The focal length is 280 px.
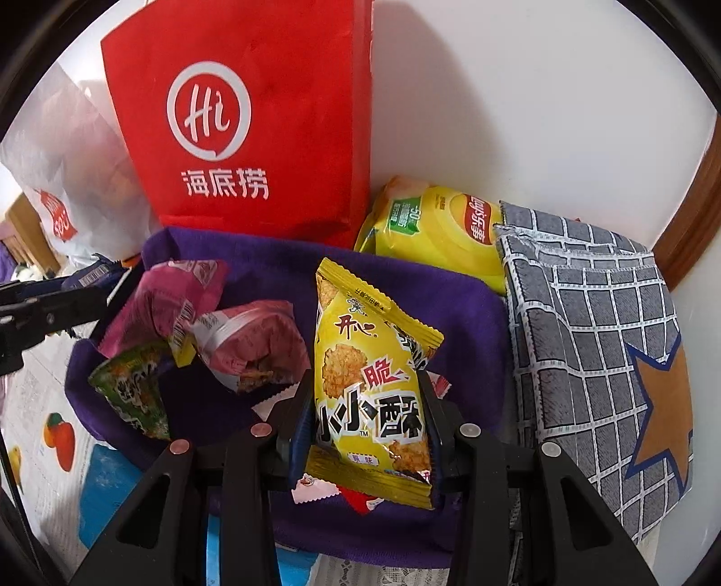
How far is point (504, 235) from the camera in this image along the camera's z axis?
0.203 meters

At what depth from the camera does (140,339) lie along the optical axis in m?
0.150

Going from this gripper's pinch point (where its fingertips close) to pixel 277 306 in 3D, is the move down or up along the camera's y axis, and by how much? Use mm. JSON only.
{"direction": "up", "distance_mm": 37}

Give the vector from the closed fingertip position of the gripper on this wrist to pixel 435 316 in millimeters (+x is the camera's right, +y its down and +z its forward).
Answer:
(53, -29, 83)

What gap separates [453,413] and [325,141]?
0.547ft

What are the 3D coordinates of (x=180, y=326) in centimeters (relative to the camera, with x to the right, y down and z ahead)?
(-12.9, 1.4, 16.1)

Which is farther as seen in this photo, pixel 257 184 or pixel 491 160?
pixel 491 160

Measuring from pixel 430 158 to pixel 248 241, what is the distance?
0.203 meters

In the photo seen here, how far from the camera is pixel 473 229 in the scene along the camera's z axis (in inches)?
9.46

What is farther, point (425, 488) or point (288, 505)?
point (288, 505)

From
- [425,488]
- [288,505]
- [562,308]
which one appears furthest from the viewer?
[562,308]

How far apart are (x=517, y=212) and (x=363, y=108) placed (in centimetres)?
17.4

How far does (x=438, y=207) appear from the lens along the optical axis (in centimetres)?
24.5

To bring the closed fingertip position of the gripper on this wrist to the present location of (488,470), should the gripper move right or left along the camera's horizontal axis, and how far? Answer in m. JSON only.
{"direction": "right", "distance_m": 0.030}

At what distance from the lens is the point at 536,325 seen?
0.524 ft

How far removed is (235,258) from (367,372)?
20.8 cm

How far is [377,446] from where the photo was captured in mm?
76

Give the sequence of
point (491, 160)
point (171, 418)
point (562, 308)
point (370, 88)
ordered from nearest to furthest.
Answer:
point (171, 418)
point (370, 88)
point (562, 308)
point (491, 160)

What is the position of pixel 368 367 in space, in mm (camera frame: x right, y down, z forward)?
(1, 19, 89)

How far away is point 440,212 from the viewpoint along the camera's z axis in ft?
0.794

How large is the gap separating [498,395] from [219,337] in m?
0.174

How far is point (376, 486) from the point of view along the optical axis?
7.9 cm

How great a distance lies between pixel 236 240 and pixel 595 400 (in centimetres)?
34.3

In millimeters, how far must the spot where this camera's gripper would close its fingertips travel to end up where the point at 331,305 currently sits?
47

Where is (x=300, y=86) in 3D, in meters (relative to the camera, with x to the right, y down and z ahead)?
(-0.039, -0.131, 0.123)

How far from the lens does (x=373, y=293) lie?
10.9cm
